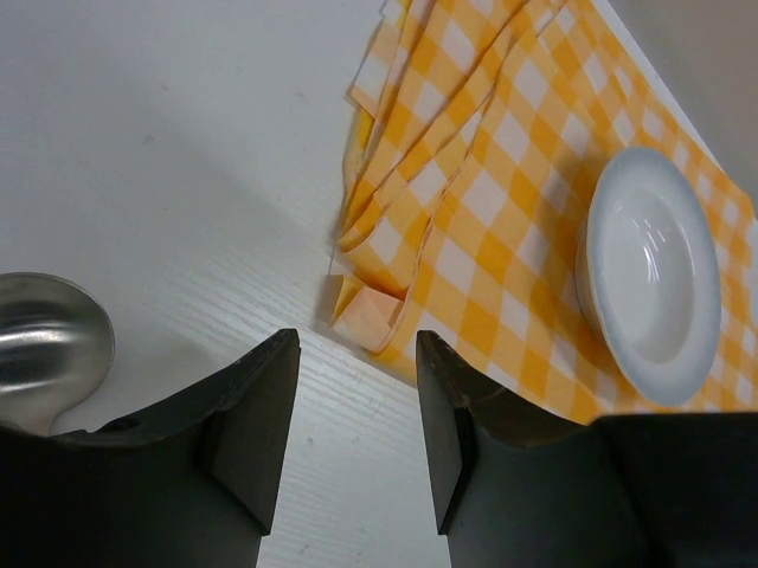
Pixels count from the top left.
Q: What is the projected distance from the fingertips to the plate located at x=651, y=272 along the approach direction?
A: approx. 16 cm
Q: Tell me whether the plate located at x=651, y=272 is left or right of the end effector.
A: right
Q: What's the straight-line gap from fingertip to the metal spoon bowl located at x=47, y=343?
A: approx. 10 cm
